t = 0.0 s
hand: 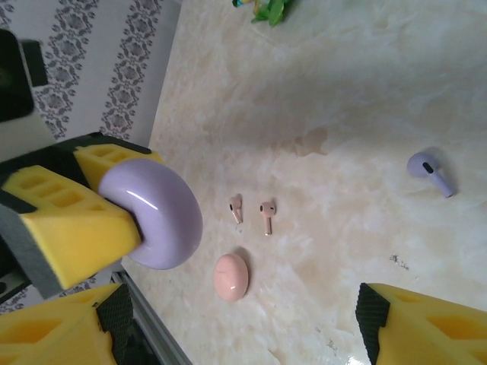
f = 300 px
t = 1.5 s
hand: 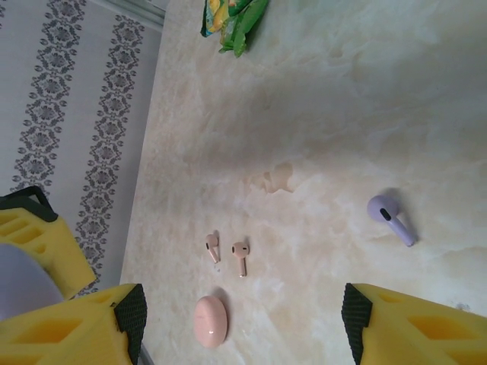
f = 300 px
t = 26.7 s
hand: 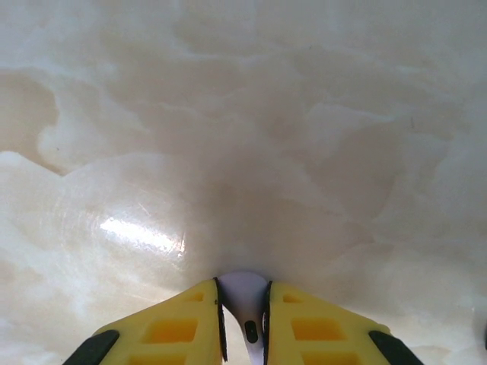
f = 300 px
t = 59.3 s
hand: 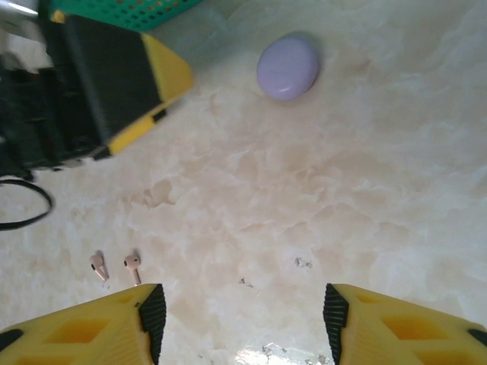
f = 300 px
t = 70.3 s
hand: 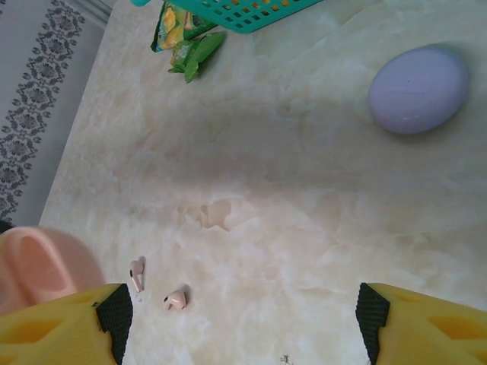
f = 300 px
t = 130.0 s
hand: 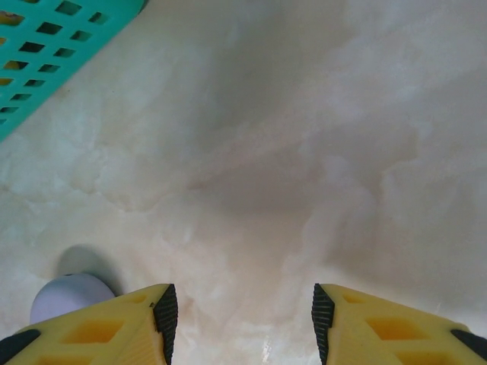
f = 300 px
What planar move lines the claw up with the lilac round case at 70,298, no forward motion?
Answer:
left 76 mm, down 28 mm
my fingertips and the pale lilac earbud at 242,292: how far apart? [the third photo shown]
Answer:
2 mm
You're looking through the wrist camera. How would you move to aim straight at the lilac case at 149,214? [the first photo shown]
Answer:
left 35 mm, up 16 mm
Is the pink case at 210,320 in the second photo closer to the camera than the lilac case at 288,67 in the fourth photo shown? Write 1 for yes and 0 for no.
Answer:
0
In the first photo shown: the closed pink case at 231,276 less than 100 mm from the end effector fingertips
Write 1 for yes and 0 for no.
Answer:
0
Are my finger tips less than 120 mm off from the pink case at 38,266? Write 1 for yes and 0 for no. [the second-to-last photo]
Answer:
1
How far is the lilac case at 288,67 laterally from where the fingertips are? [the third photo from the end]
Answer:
right 34 mm
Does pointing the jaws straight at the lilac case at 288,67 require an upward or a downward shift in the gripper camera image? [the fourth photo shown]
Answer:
up
